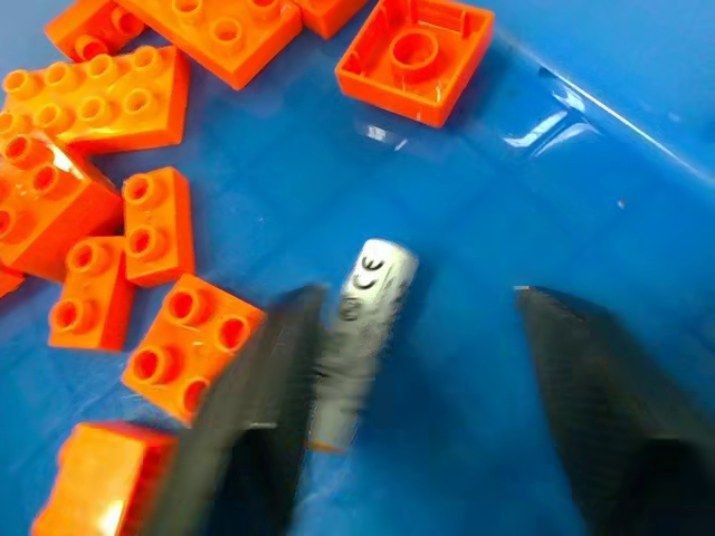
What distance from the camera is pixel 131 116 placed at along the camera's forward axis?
0.439 ft

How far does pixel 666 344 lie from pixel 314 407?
7.8 cm

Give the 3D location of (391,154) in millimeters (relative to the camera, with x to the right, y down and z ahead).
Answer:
(11, -32, 124)

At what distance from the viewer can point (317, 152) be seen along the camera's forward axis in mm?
129

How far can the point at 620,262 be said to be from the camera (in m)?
0.103

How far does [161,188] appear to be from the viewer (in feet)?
0.406

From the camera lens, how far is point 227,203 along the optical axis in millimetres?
130

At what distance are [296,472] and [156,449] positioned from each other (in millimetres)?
44

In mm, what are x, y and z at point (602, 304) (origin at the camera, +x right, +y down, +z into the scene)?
(58, 8, 101)

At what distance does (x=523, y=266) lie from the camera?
107mm

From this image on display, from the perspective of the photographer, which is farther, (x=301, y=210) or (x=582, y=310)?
(x=301, y=210)

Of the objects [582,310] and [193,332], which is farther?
[193,332]

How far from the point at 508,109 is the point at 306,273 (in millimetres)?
71

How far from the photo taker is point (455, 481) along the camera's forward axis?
9.3 centimetres

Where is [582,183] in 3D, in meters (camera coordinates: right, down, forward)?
(0.058, -0.021, 0.111)

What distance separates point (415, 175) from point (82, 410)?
0.362 ft

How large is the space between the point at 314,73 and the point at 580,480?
127mm

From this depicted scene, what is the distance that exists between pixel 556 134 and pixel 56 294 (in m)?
0.150

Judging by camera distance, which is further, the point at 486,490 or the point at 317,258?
the point at 317,258

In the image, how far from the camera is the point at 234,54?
0.130m

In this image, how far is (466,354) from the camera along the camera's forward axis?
10.3cm
